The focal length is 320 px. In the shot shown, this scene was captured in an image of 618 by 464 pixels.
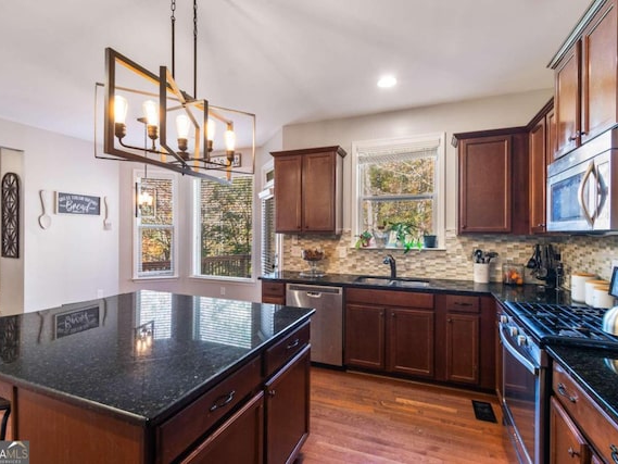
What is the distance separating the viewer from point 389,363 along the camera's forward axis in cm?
302

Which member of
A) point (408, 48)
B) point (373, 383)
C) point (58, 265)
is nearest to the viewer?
point (408, 48)

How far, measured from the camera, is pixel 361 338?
3.13 m

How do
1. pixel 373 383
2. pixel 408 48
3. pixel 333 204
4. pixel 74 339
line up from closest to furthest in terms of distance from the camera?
pixel 74 339
pixel 408 48
pixel 373 383
pixel 333 204

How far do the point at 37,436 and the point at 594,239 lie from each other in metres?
3.44

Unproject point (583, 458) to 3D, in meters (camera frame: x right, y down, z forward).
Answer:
(0.97, 0.80, 1.13)

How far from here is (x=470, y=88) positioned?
308 cm

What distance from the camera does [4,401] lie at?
5.03 feet

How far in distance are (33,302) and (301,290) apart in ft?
11.8

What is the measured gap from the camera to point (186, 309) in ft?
6.41

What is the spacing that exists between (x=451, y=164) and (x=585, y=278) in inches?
64.3

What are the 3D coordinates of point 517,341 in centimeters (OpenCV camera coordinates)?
(122, 64, 185)

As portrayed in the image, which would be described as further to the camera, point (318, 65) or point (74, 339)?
point (318, 65)

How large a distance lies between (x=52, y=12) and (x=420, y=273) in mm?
3732

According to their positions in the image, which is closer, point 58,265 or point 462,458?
point 462,458

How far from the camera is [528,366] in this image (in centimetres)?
164

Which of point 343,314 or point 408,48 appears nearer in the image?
point 408,48

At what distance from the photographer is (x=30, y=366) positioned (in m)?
1.12

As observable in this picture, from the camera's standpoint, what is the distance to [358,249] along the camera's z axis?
3767mm

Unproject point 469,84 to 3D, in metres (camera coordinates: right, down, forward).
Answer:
(1.51, -1.39, 2.99)

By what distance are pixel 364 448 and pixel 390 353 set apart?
1.06 metres

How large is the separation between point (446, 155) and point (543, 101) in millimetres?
985

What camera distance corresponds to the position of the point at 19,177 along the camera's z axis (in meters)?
4.05
